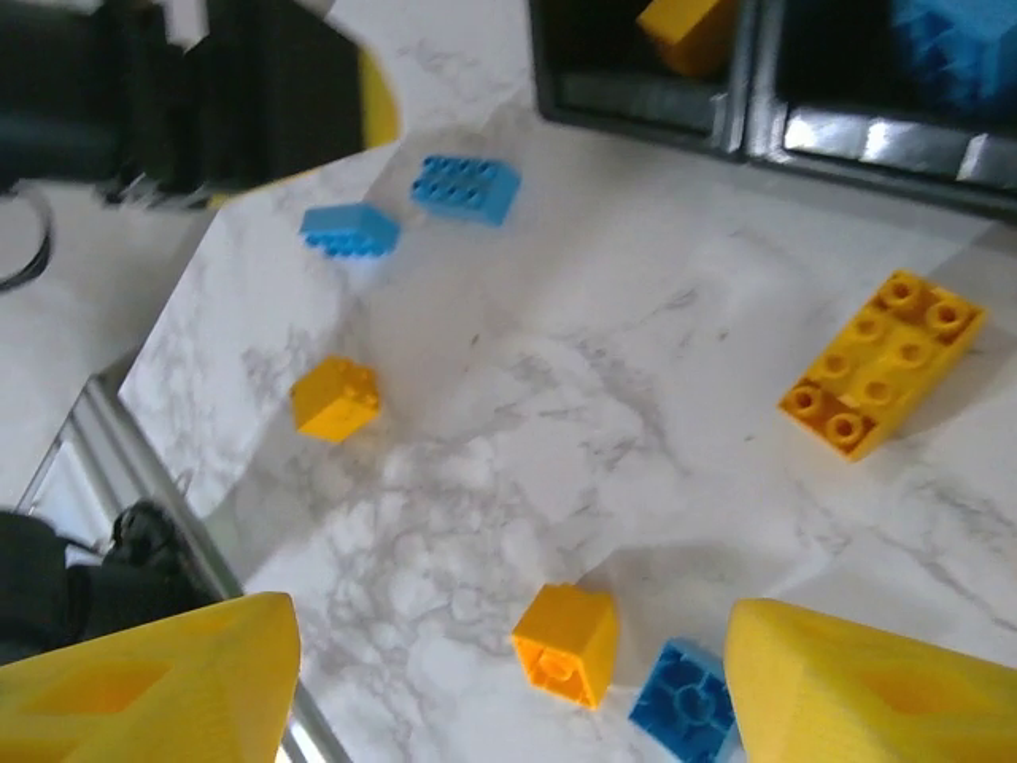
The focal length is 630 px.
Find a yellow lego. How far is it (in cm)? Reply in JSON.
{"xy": [912, 333], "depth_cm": 20.6}
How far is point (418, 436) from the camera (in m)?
0.348
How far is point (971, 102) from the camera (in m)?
0.205
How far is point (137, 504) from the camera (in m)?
0.484
